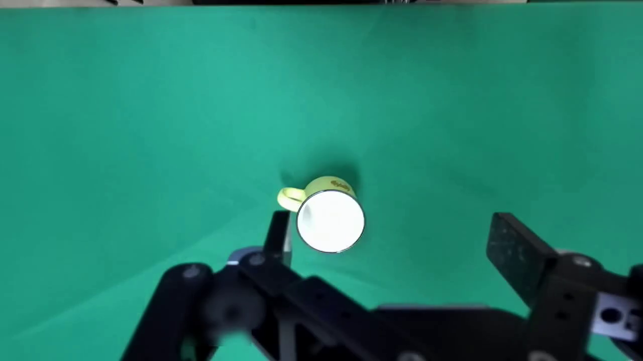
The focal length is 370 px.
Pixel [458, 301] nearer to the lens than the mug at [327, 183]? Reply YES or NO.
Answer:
NO
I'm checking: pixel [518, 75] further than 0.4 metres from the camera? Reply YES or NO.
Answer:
YES
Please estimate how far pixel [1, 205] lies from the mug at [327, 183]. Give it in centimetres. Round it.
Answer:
50 centimetres
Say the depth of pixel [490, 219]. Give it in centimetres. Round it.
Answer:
61 centimetres.
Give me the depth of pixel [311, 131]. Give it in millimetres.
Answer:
About 550 millimetres from the camera.
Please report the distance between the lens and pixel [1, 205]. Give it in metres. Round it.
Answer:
I'd estimate 0.57 metres.
